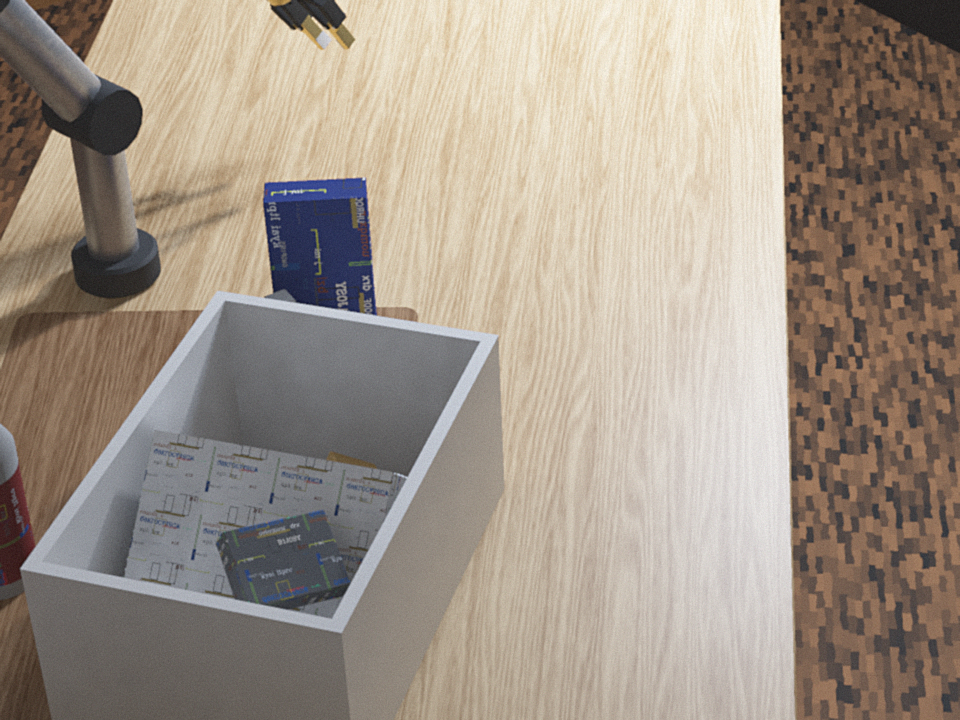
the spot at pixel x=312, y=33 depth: 246 centimetres.
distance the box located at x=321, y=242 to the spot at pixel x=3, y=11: 36 centimetres.
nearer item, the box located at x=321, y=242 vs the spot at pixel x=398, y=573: The spot at pixel x=398, y=573.
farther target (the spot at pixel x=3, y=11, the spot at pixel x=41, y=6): The spot at pixel x=41, y=6.
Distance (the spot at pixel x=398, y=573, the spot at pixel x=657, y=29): 114 centimetres.
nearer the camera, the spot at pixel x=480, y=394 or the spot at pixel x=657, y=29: The spot at pixel x=480, y=394.
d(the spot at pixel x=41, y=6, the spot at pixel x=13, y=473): 299 centimetres.
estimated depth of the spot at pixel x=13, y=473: 189 centimetres.
